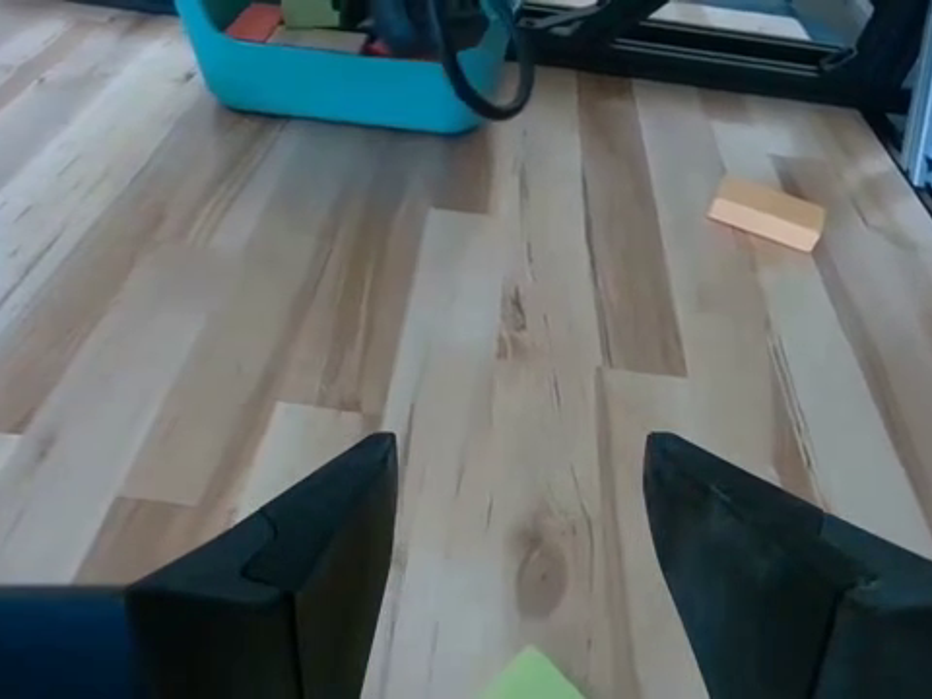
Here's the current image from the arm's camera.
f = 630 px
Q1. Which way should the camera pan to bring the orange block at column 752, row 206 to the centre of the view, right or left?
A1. right

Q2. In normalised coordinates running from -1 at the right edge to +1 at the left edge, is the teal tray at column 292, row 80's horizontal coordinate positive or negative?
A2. positive

